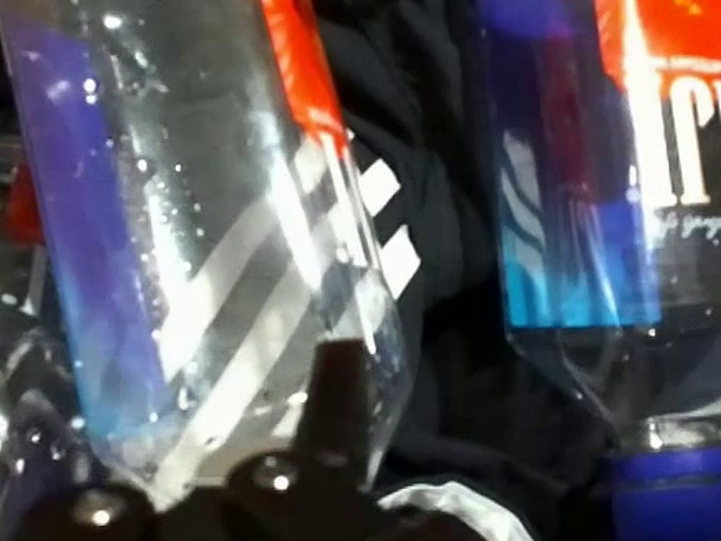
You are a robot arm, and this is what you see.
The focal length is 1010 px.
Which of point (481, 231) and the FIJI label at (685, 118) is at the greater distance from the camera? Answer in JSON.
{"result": "point (481, 231)"}
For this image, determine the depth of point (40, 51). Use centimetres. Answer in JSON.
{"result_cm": 20.8}
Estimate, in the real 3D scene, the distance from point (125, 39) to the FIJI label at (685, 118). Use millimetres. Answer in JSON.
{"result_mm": 119}
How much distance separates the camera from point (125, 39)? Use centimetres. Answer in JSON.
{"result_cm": 20.5}
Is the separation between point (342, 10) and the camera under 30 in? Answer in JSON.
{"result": true}
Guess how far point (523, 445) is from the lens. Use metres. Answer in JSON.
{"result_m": 0.270}
